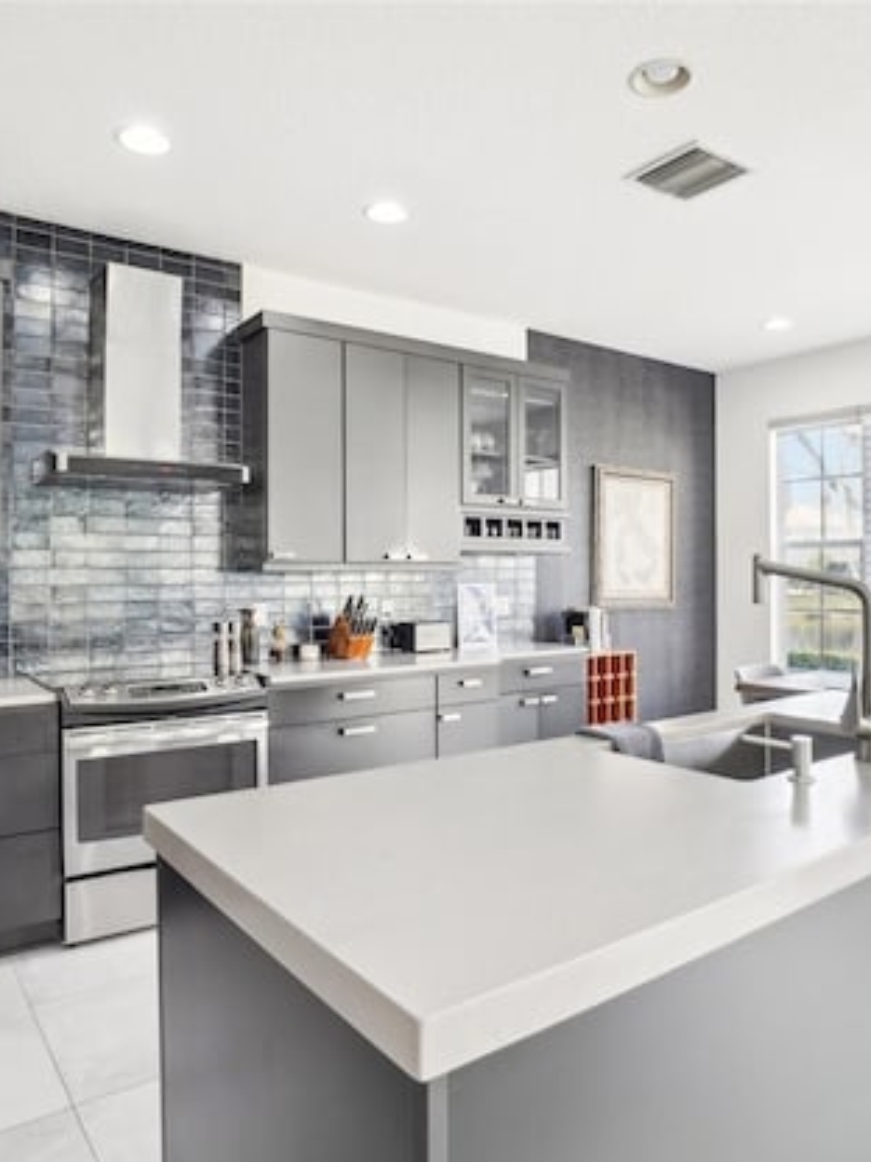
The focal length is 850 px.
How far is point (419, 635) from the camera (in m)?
4.230
